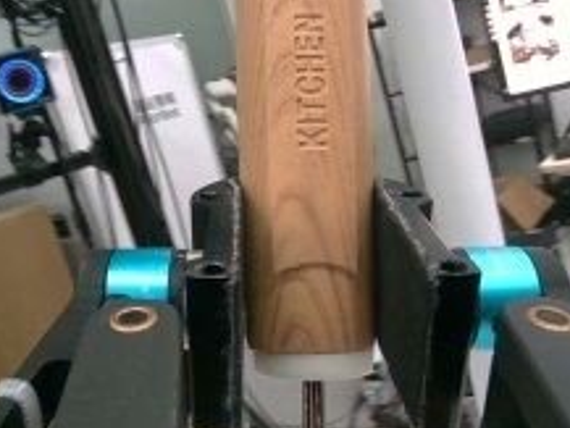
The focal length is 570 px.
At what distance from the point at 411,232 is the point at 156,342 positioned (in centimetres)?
4.1

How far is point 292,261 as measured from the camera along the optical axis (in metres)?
0.10

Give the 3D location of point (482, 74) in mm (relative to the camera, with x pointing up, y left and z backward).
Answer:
(672, -943, -2805)

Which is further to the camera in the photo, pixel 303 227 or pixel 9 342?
pixel 9 342

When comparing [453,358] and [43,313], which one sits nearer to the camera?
[453,358]

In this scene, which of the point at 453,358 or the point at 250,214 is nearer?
the point at 453,358

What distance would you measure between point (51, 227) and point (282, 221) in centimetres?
227.2

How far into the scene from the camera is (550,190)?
2.61 metres

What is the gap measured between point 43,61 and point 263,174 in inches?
51.29

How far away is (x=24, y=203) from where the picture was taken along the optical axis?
2.21 metres

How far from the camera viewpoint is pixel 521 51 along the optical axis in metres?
1.53

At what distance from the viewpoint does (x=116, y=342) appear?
6.2cm

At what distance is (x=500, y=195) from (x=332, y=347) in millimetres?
2485

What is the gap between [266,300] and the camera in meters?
0.10

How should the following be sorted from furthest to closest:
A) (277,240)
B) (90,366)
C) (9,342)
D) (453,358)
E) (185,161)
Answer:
(185,161) > (9,342) > (277,240) > (453,358) > (90,366)

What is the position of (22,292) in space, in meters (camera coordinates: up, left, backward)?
(-0.290, 0.968, -2.041)

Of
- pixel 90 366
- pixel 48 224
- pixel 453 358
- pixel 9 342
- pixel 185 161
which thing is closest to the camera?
pixel 90 366

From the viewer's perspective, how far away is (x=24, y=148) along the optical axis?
1.32m

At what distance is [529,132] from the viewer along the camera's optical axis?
8.610 feet

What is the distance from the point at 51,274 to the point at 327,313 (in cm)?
224.7

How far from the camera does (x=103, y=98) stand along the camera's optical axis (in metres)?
1.42

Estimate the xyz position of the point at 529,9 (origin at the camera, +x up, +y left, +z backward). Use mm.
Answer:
(521, -617, -1480)

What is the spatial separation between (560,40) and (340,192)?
5.200 ft
